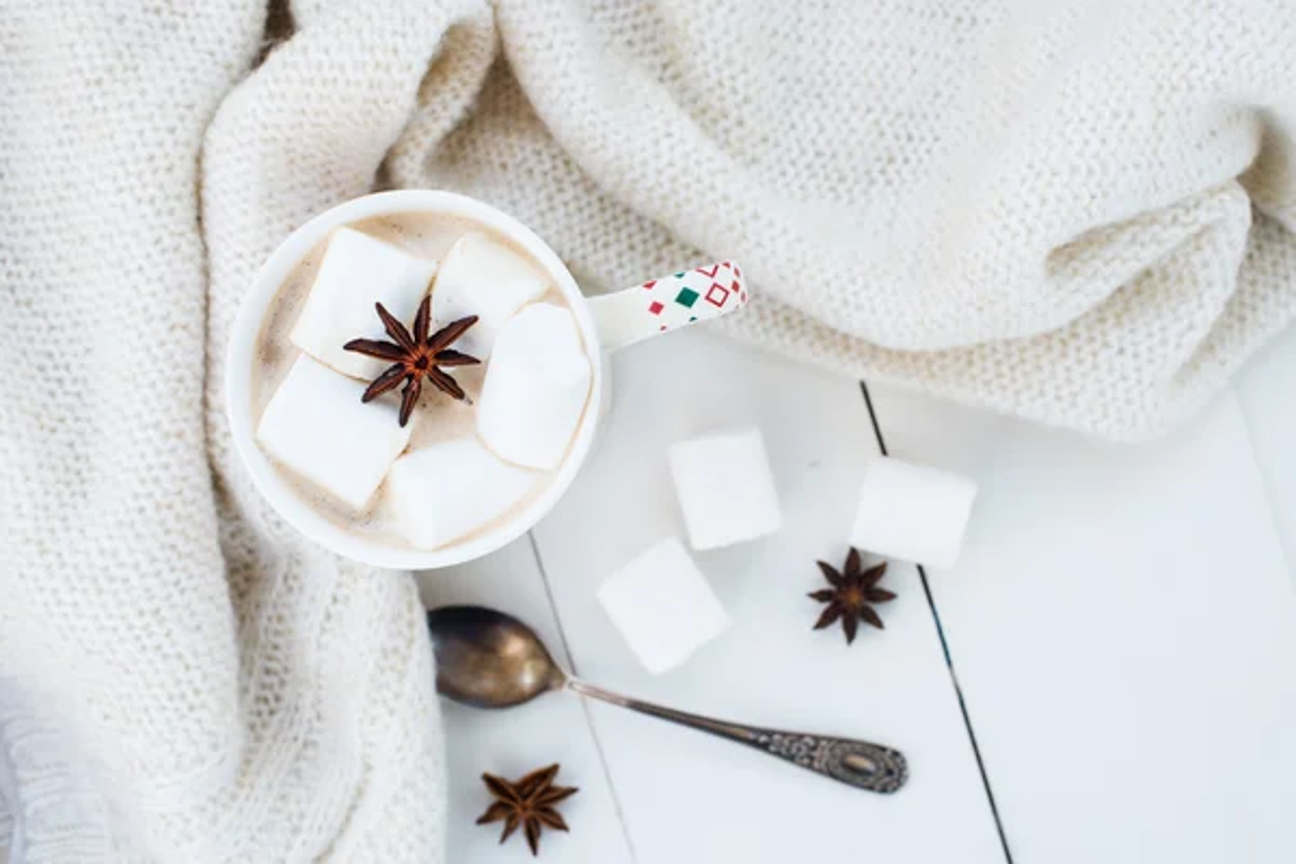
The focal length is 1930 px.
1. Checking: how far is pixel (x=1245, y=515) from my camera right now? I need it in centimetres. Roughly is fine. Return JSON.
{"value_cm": 55}
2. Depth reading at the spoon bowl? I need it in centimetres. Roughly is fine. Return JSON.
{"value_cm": 54}
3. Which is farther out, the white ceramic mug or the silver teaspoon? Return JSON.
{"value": "silver teaspoon"}
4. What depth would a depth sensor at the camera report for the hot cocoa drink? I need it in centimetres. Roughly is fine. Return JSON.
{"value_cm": 44}
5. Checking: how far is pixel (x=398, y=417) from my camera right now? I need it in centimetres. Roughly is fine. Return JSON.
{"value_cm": 44}
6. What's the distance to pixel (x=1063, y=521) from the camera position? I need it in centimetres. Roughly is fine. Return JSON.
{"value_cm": 55}
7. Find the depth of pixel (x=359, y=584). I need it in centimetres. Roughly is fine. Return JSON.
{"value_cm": 51}
